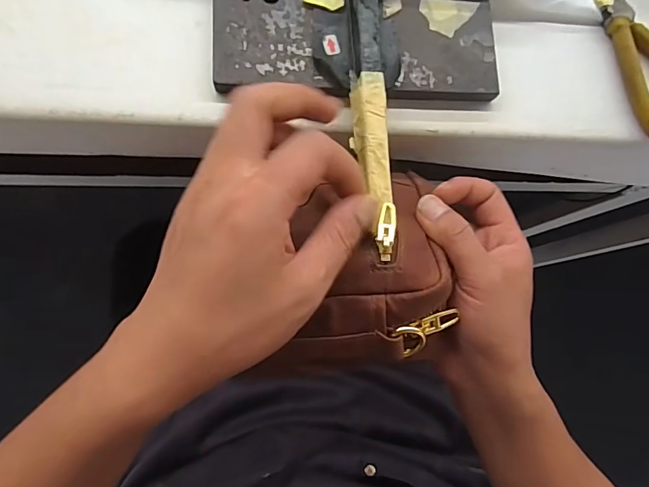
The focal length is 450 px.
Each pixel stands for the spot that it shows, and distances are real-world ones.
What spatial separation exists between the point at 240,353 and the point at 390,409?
1.044 feet

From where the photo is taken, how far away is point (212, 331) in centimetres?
19.1

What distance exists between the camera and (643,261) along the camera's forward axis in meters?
1.566

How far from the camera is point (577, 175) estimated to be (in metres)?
0.342

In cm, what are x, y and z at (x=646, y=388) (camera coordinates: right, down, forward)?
(107.1, 48.0, 143.2)

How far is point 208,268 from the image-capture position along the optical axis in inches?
7.38

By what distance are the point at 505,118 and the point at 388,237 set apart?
13.5 centimetres

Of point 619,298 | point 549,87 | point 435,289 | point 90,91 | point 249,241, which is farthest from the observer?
point 619,298

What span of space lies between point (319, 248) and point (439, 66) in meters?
0.156

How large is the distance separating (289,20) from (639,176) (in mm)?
290

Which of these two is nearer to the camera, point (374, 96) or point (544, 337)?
point (374, 96)

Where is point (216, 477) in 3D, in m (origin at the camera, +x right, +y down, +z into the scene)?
(-0.092, 0.203, 0.404)

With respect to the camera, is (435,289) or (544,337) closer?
(435,289)

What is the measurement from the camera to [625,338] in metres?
1.558

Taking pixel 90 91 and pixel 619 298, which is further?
pixel 619 298

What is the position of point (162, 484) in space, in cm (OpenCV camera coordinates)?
(-14.3, 21.7, 42.1)

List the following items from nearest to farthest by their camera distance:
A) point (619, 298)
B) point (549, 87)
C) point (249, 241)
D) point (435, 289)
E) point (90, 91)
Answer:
point (249, 241) → point (435, 289) → point (90, 91) → point (549, 87) → point (619, 298)

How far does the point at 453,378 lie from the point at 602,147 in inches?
7.74

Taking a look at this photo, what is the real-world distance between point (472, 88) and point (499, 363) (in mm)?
171

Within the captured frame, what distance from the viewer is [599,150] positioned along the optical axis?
0.314 metres

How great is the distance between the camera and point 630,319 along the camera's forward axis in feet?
5.075

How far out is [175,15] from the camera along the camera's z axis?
0.927 ft

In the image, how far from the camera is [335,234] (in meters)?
0.215
